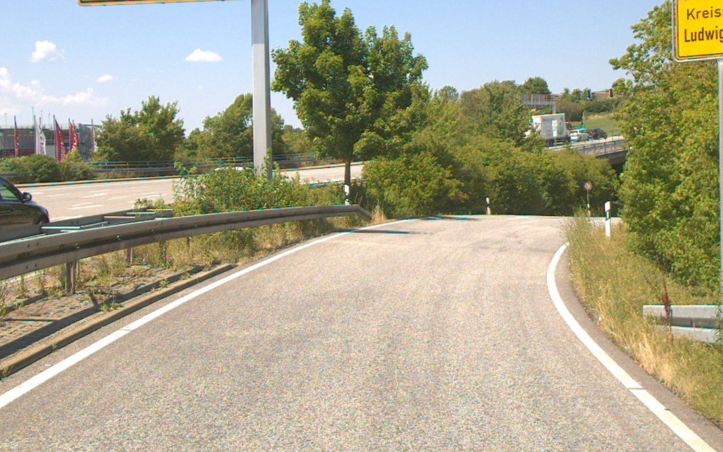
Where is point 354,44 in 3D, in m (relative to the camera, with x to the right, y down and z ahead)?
(-0.26, -6.34, 34.40)

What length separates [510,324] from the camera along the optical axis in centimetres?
1017

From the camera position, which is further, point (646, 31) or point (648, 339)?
point (646, 31)

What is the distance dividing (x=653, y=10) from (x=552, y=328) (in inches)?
404

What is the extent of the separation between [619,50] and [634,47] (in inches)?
12.3

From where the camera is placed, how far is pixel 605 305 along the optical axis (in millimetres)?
10947

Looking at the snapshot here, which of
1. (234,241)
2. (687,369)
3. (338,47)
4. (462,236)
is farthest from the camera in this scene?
(338,47)

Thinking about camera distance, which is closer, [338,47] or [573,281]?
[573,281]

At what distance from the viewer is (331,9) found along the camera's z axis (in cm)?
3360

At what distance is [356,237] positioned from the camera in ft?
74.8

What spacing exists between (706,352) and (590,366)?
0.91 m

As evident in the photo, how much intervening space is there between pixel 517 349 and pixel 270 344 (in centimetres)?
223

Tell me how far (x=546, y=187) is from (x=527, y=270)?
48.1m

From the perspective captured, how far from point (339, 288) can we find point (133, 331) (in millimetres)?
4241

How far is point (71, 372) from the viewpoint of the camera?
7173 mm

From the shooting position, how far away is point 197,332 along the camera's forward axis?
357 inches

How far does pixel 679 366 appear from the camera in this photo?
24.2 feet

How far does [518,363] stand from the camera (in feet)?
26.1

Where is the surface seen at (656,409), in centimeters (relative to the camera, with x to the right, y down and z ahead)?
(198, 117, 642)

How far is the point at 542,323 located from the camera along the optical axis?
10.3 metres

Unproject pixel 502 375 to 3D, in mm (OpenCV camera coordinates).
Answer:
(1098, 1111, 7467)

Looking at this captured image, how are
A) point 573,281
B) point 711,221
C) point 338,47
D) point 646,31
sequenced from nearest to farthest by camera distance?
point 711,221 < point 573,281 < point 646,31 < point 338,47

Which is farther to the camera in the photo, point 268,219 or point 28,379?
point 268,219
